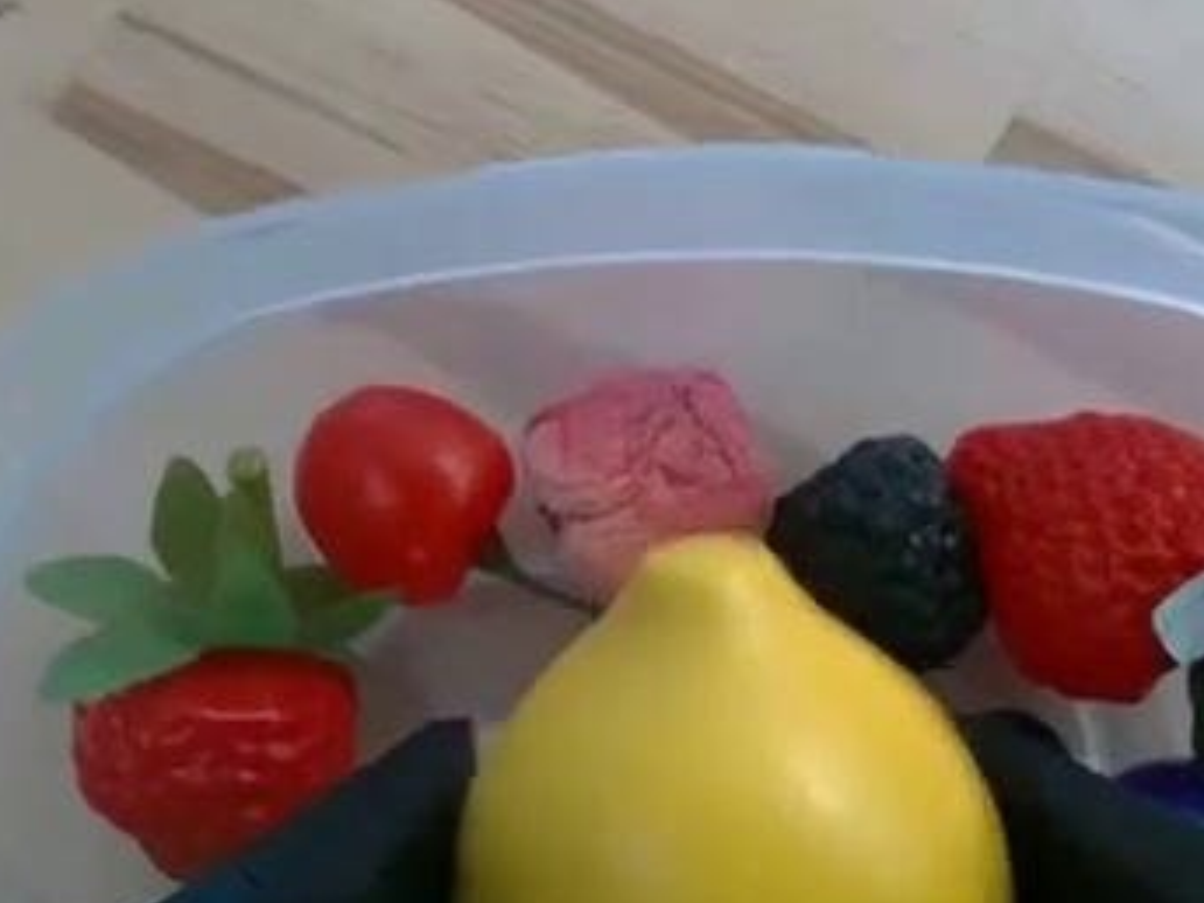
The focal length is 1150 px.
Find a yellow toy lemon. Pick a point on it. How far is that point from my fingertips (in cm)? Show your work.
Where the fingertips would meet: pixel (727, 772), depth: about 10.9 cm
Yellow toy lemon: pixel (736, 876), depth: about 7.3 cm
Ahead = object depth - fingertip depth = 7.3 - 10.9 = -3.6 cm
Right of the fingertips: about -0.3 cm
Down from the fingertips: about 0.0 cm
Straight-line distance = sqrt(ahead^2 + right^2 + down^2) = sqrt((-3.6)^2 + (-0.3)^2 + 0.0^2) = 3.6 cm
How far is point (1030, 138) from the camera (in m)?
0.155
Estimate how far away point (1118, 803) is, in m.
0.085
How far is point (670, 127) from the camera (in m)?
0.158
